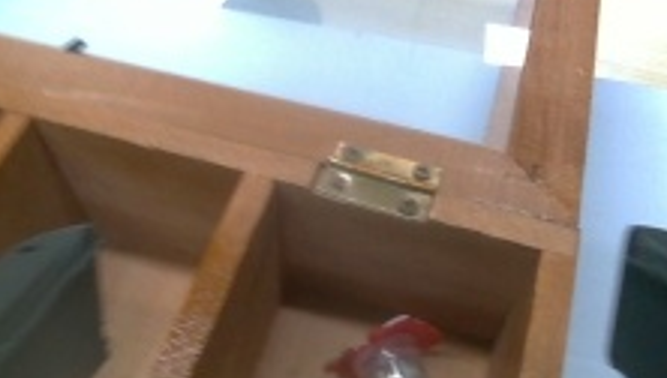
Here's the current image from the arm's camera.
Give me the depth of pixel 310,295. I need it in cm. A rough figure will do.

18 cm

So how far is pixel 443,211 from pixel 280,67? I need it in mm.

106 mm

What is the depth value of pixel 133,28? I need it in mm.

237 mm

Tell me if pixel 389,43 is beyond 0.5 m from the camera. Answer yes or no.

no

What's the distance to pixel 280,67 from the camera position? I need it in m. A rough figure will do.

0.22 m

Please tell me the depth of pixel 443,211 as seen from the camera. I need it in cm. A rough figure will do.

14 cm

